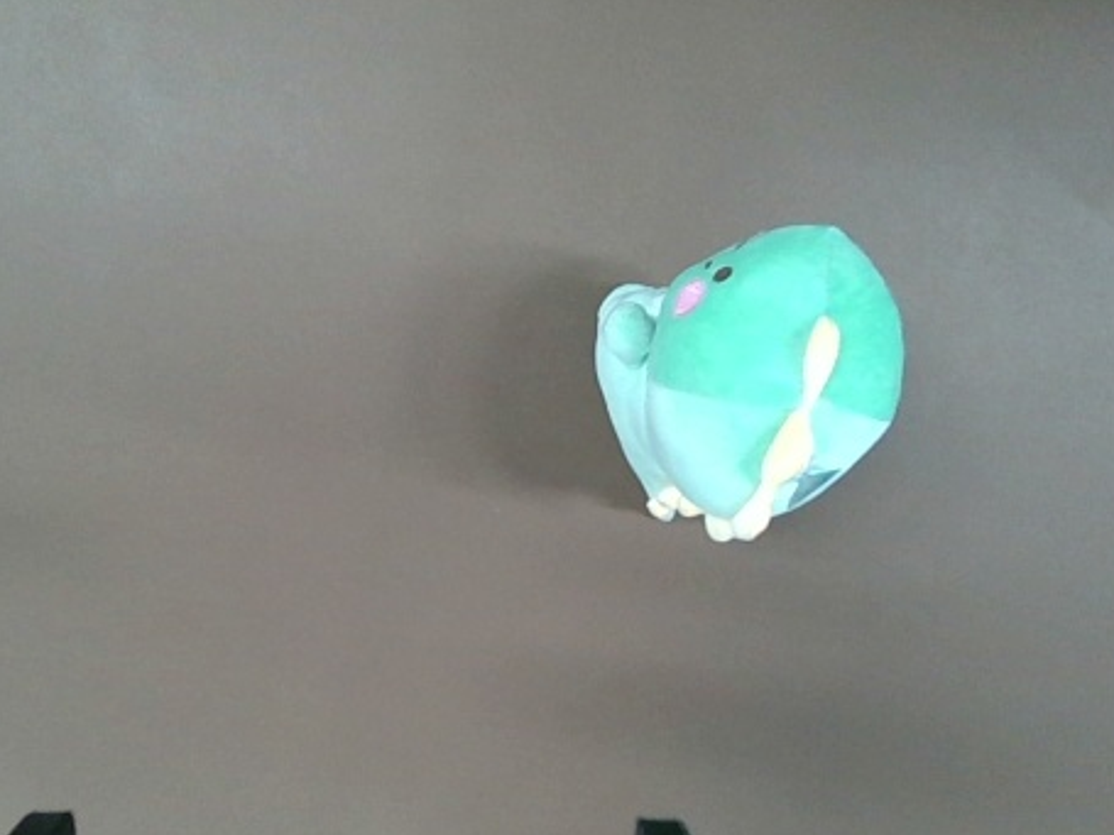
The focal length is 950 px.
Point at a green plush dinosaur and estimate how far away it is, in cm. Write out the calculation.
Location: (750, 375)
Endpoints: (713, 256), (806, 501)
Span in pixels = √((806 - 713)² + (501 - 256)²) = 262 px
Real span ≈ 10.9 cm
Depth = focal length · real span / span in pixels = 950 · 10.9 / 262 = 39.5 cm
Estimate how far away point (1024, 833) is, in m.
0.599
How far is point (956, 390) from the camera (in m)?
0.542
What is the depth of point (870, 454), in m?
0.553
